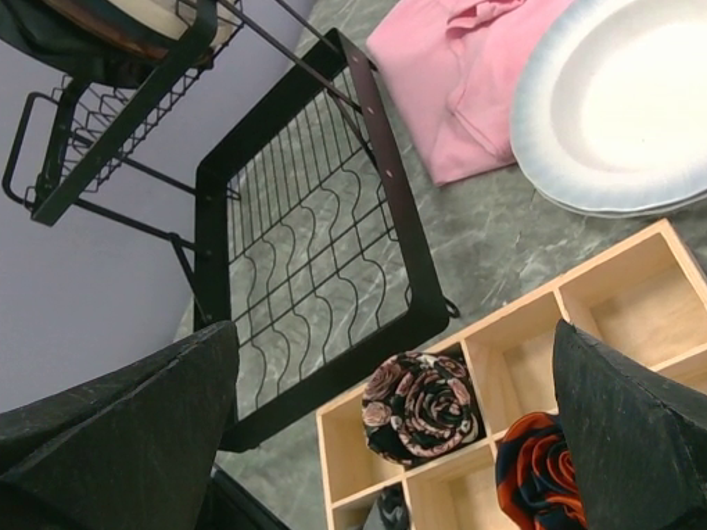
Q: how far forward must the claw go to be level with the wooden tray at x=642, y=296
(Unit: centimeters)
A: 14.0 centimeters.
Q: Which side of the fingers is the wooden tray at x=642, y=296 on, and how far over? (Unit: centimeters)
A: Right 16.0 centimeters.
